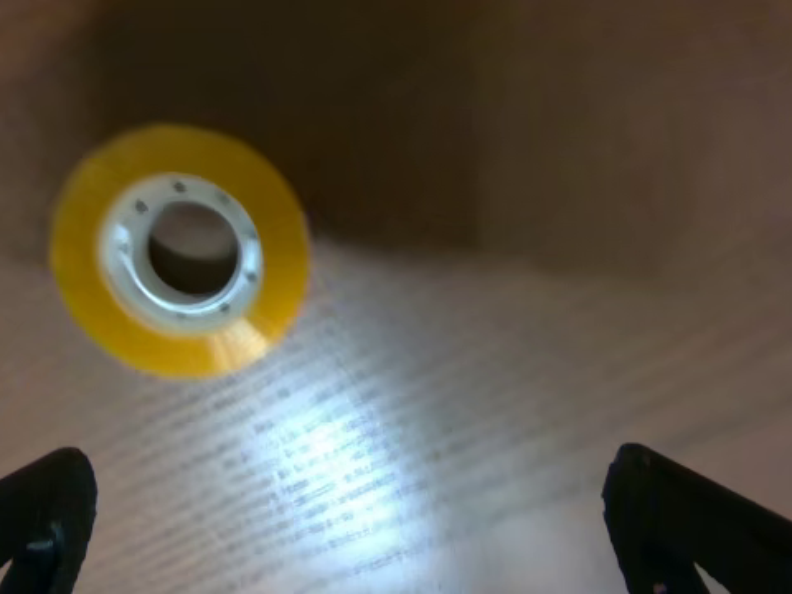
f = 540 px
[INFO] the yellow tape roll distance to camera: 121 mm.
[INFO] the yellow tape roll measured width: 55 mm.
